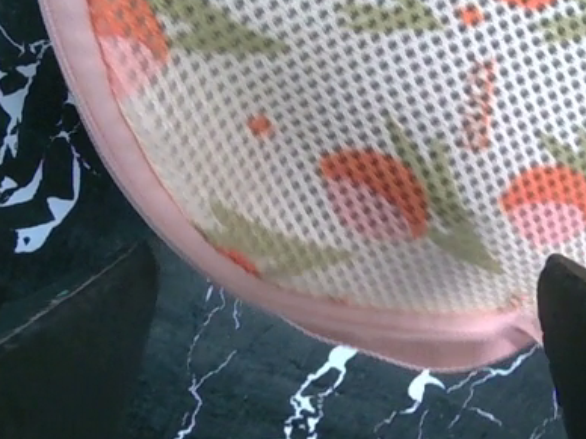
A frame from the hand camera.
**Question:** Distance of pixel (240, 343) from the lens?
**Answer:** about 8.6 inches

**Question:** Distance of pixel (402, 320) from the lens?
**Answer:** about 6.3 inches

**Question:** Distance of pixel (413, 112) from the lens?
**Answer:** about 5.9 inches

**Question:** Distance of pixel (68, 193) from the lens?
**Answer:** about 7.6 inches

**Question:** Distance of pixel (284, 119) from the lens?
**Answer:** about 5.9 inches

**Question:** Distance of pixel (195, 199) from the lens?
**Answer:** about 5.8 inches

